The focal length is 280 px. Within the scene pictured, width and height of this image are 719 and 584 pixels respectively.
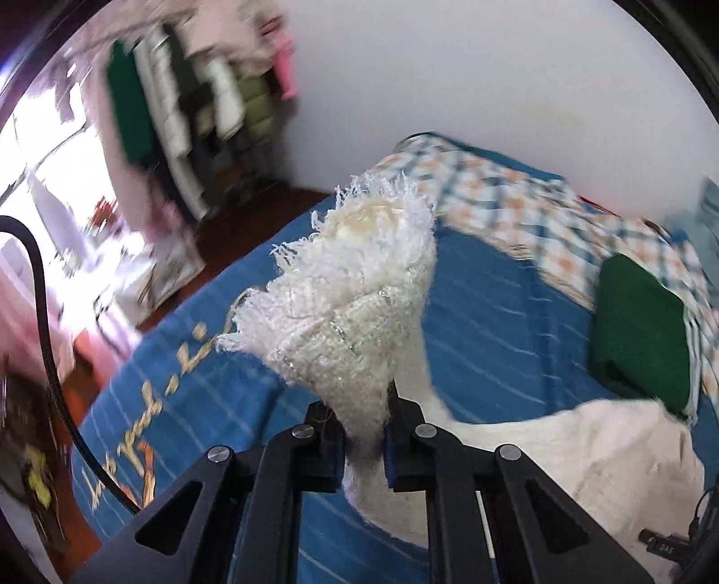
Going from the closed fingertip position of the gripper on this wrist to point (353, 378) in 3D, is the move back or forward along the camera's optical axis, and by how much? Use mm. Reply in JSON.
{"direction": "back", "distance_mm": 51}

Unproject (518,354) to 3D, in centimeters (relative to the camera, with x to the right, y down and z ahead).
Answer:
(23.2, 6.9, 36.2)

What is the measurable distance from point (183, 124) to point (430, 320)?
1.061 meters

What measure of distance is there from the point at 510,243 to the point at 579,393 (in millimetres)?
348

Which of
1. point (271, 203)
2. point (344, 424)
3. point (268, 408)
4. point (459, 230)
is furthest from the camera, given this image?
point (271, 203)

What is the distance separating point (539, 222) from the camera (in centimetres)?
57.2

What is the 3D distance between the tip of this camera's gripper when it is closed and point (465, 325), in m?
0.310

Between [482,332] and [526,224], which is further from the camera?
[526,224]

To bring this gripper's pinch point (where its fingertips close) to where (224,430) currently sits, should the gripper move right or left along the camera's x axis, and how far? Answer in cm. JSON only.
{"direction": "left", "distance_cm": 16.8}

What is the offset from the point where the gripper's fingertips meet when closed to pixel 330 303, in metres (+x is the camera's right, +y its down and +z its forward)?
(-0.008, -0.036, -0.055)

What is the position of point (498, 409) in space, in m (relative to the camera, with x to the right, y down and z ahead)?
(0.175, 0.130, 0.310)

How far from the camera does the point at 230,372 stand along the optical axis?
1.109 ft

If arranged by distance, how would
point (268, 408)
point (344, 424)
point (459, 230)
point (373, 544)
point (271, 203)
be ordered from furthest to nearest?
point (271, 203)
point (459, 230)
point (268, 408)
point (373, 544)
point (344, 424)

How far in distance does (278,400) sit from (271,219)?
1395 mm

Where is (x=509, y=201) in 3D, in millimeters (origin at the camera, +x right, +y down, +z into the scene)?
(398, -290, 633)

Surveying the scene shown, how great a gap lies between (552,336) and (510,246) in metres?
0.230

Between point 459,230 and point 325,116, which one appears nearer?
point 459,230

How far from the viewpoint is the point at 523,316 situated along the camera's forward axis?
41.0cm

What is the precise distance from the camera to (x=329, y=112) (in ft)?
3.602

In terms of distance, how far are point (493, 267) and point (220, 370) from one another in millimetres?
494

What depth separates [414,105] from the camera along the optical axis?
2.925 ft

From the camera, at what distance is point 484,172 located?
0.731 metres

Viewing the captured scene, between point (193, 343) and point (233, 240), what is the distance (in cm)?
121.4

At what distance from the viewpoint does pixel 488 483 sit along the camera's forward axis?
0.199ft

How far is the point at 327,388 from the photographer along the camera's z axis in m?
0.078

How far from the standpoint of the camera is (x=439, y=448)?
68 mm

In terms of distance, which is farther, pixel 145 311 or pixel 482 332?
pixel 145 311
